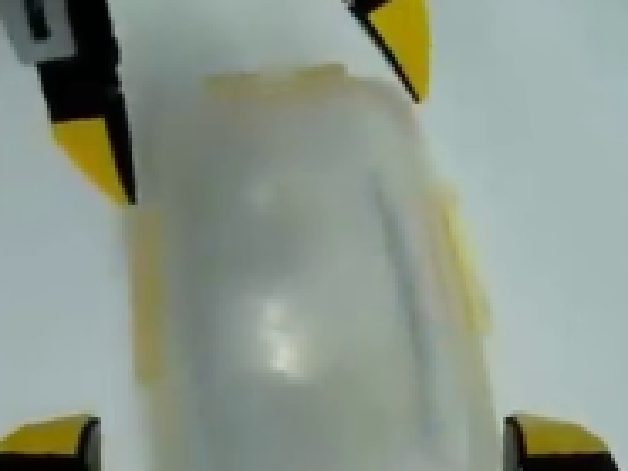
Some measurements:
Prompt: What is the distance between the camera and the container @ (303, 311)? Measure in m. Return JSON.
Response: {"value_m": 0.205}

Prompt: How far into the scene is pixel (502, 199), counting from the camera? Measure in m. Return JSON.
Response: {"value_m": 0.234}

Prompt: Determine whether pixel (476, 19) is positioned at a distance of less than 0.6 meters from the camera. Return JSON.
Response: {"value": true}

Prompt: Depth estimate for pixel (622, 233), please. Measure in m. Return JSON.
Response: {"value_m": 0.231}

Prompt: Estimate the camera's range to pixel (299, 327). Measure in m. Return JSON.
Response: {"value_m": 0.202}

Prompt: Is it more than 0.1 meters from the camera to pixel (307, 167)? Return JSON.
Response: {"value": true}

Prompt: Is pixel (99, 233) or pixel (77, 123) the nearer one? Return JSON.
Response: {"value": "pixel (77, 123)"}

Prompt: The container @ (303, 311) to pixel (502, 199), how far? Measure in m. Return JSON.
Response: {"value_m": 0.134}

